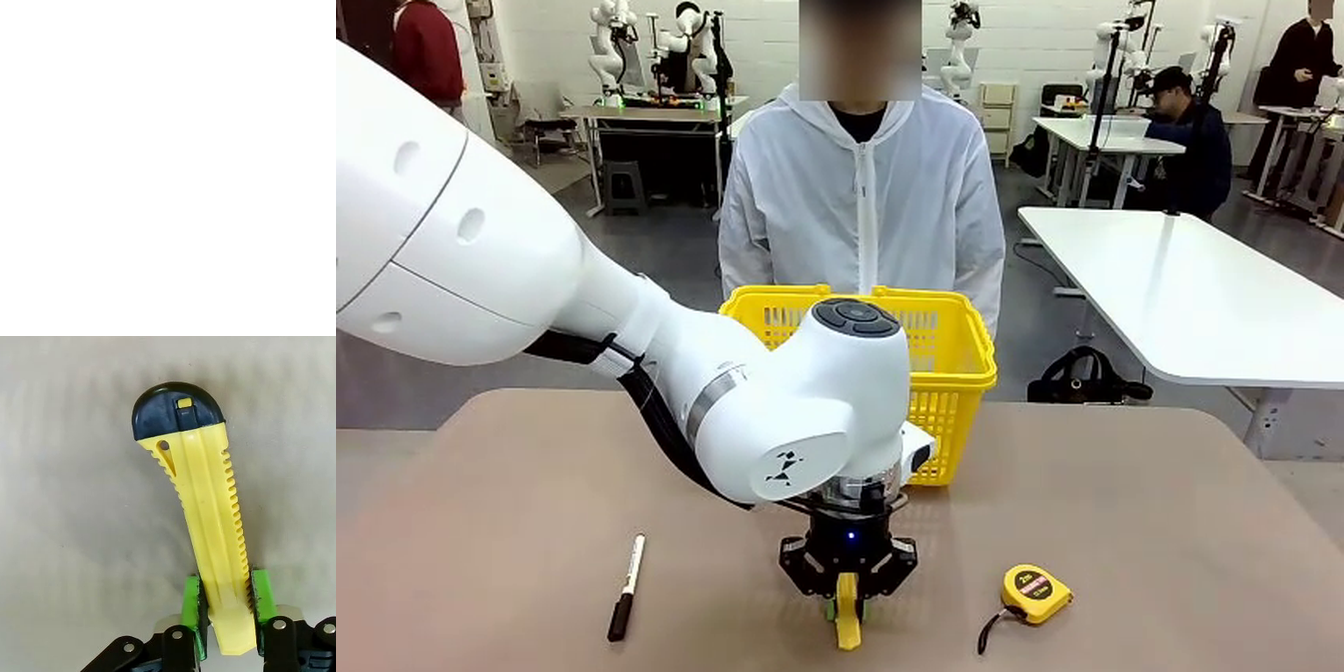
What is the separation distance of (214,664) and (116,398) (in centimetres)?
15.9

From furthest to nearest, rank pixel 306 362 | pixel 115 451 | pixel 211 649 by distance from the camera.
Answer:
pixel 211 649 > pixel 115 451 > pixel 306 362

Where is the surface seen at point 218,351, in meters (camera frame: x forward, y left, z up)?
(0.123, -0.021, 0.065)

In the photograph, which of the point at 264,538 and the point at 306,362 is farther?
the point at 264,538

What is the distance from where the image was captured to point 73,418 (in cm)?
14.0

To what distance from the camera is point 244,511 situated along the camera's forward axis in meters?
0.14

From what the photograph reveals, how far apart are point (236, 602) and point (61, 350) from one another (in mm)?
142

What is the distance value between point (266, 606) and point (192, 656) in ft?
0.12

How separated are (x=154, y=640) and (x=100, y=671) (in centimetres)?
2.4

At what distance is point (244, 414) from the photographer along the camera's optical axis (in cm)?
13.0

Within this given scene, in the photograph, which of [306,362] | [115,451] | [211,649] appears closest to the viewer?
[306,362]

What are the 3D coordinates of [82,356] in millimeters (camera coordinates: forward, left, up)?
(131, 40, 66)

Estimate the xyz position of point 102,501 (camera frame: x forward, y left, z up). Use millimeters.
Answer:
(151, 32, 1)

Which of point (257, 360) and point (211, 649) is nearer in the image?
point (257, 360)

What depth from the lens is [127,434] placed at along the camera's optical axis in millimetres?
140

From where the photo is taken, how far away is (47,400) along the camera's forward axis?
0.14m

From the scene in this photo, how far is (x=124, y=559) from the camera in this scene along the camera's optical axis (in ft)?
0.53

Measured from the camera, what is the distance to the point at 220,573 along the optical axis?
0.13m

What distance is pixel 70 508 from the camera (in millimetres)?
155

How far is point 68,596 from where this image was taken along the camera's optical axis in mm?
173

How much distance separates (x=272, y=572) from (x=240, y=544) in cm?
3.3

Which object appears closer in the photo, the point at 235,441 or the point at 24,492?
the point at 235,441
